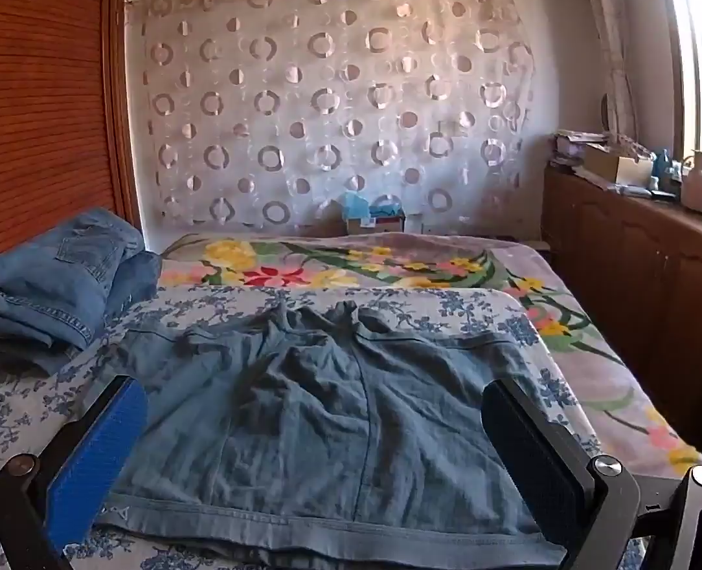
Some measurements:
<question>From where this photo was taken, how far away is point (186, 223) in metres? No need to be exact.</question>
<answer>2.4 m</answer>
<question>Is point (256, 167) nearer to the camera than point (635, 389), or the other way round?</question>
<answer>Point (635, 389)</answer>
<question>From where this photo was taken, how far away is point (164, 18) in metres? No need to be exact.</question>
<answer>1.9 m</answer>
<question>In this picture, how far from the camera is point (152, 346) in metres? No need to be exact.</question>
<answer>0.2 m</answer>
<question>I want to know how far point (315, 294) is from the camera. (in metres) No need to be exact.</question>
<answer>0.3 m</answer>
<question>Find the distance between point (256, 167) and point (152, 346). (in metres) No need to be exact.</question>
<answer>2.2 m</answer>
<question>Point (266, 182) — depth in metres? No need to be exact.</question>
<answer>2.3 m</answer>
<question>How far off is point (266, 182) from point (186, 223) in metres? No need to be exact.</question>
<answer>0.6 m</answer>
